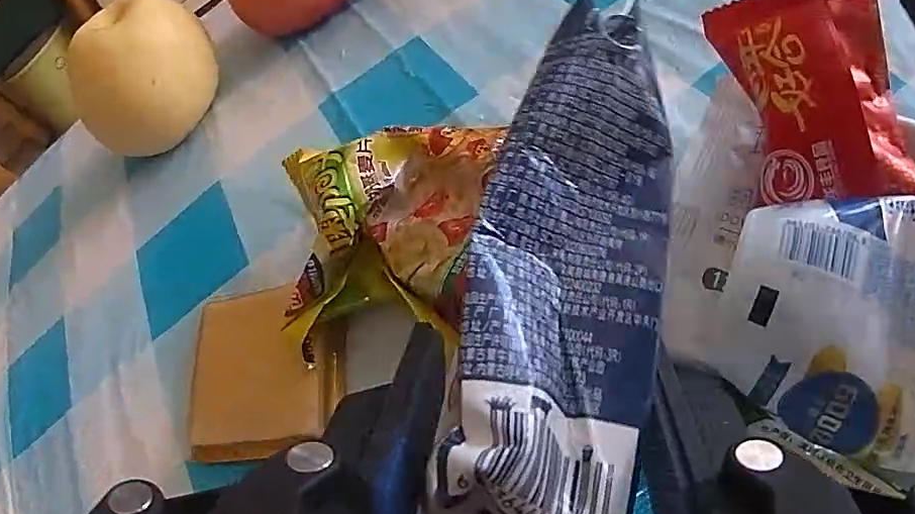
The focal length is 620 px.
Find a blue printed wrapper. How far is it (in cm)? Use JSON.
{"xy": [576, 251], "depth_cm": 10.7}
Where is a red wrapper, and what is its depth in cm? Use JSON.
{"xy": [818, 100], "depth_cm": 14.7}
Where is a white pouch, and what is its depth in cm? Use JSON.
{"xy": [899, 332], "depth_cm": 11.3}
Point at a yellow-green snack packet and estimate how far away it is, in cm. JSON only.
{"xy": [394, 221], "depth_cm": 18.0}
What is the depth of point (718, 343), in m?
0.13
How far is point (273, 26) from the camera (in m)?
0.29
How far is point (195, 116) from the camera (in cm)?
27.2
